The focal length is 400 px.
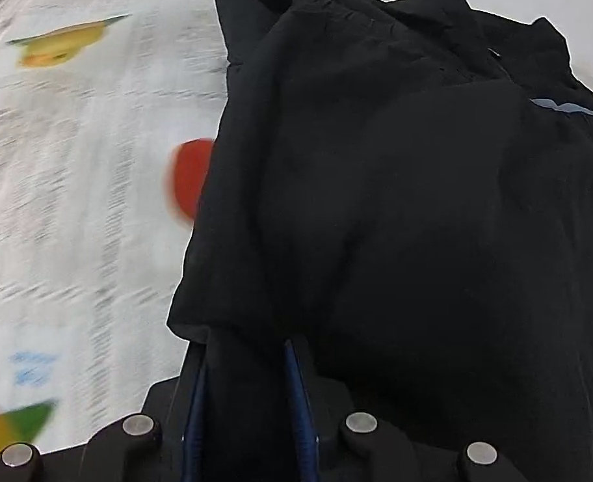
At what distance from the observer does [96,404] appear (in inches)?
4.40

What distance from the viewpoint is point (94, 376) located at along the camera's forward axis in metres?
0.12

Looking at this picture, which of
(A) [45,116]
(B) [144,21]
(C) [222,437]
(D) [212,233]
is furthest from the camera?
(B) [144,21]

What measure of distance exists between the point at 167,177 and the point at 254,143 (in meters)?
0.06

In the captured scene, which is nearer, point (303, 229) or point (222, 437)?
point (222, 437)

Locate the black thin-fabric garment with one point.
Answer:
(448, 218)

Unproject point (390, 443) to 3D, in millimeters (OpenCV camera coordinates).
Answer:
(19, 38, 67)

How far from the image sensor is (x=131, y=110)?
18.4cm

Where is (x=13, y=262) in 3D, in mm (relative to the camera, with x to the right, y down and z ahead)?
(-109, 8, 127)

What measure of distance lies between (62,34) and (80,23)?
0.061ft

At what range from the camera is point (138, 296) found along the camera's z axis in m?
0.14

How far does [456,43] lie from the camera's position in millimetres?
261

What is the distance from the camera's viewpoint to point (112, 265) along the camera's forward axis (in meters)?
0.14

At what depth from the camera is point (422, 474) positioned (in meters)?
0.07

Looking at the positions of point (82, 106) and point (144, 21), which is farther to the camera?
point (144, 21)

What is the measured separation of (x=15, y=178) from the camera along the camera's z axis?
0.478 ft

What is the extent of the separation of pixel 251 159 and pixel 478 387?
10.2 centimetres
